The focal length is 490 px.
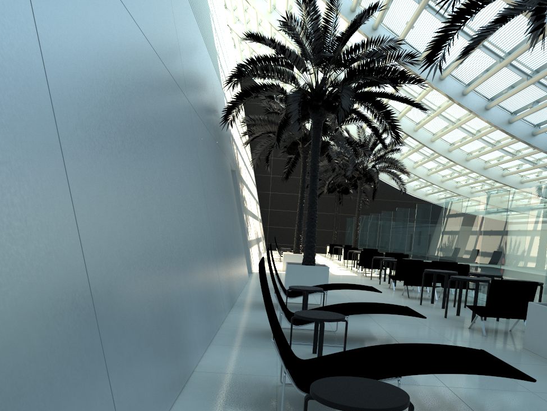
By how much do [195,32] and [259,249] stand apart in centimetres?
1487

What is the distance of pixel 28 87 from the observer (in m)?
2.33

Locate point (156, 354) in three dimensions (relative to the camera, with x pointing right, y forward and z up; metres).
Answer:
(-0.85, 3.40, -1.06)

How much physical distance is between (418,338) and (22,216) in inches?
233

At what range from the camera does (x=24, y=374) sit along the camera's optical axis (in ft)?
5.65

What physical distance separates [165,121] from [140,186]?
5.64ft

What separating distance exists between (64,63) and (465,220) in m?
12.7

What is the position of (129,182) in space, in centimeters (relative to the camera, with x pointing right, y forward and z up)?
(-104, 363, 16)

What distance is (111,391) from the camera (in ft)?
8.10

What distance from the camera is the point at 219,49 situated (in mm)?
18454

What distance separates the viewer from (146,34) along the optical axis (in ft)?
17.5

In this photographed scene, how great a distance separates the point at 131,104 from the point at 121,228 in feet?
4.37

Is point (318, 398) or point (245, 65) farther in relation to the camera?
point (245, 65)

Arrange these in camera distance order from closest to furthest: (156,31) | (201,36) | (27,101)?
(27,101)
(156,31)
(201,36)

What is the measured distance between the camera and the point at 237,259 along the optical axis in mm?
11286

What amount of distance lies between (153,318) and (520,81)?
15720 mm

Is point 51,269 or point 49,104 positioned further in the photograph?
point 49,104

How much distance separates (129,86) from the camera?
13.8 feet

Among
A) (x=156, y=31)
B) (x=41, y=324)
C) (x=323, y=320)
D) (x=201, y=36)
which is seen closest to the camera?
(x=41, y=324)

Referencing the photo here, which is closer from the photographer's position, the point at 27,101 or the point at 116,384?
the point at 27,101

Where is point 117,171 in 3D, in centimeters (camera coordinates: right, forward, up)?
(-105, 339, 22)

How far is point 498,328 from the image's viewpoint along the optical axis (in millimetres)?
8008

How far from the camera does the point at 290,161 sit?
19481 millimetres
